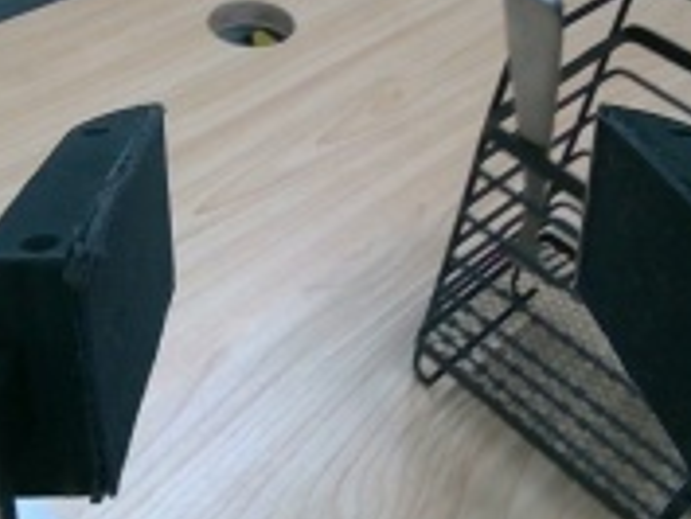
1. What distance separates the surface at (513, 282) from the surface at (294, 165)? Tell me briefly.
Looks like 117mm.
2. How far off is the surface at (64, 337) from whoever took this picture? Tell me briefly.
75mm from the camera.
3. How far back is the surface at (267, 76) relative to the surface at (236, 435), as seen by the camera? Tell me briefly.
Roughly 143mm farther from the camera.
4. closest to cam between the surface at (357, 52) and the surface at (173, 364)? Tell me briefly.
It's the surface at (173, 364).
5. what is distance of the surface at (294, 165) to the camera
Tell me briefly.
397mm or so.
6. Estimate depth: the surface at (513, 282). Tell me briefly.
The surface at (513, 282) sits about 350mm away.
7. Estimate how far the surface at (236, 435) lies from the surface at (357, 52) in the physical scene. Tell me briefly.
I get 247mm.
